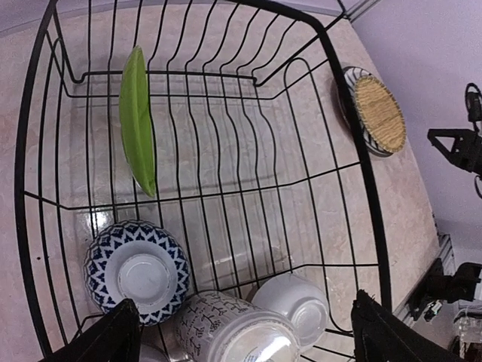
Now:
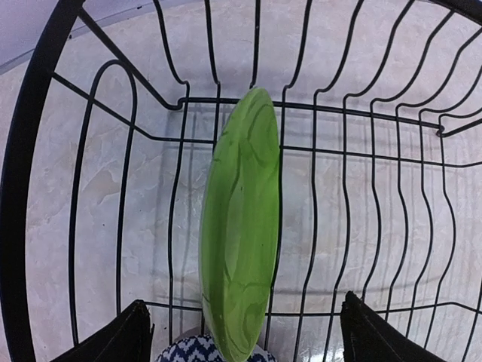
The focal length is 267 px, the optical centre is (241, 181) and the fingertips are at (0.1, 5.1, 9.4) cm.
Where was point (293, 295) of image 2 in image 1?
[172, 192]
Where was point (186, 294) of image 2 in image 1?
[98, 204]
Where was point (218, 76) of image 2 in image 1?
[105, 60]
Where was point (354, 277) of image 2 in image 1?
[211, 176]
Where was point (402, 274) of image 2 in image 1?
[245, 171]
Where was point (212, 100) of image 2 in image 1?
[105, 72]
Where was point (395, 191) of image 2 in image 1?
[227, 120]
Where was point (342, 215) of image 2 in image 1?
[193, 136]
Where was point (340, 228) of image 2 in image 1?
[193, 144]
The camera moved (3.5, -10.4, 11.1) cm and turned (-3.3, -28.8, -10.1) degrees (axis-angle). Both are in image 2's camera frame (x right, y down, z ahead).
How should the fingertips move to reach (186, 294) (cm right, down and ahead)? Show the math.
In image 1: (98, 204)
Lens distortion: too large to triangulate
Depth by eye ≈ 21.5 cm
Right of the camera ≈ -4.8 cm
Down from the camera ≈ 9.8 cm
From the fingertips = (right, down, depth) − fingertips = (-4.8, 9.8, 21.5) − (0.1, 5.1, 9.4) = (-4.9, 4.7, 12.1) cm
Would the fingertips close on that exact spot? no
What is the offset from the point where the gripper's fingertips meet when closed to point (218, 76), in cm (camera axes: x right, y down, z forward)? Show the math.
In image 1: (105, 60)
Lens distortion: too large to triangulate
Depth by eye ≈ 23.7 cm
Right of the camera ≈ -2.2 cm
Down from the camera ≈ -9.9 cm
From the fingertips = (right, down, depth) − fingertips = (-2.2, -9.9, 23.7) − (0.1, 5.1, 9.4) = (-2.3, -15.0, 14.3) cm
Would the fingertips close on that exact spot? no
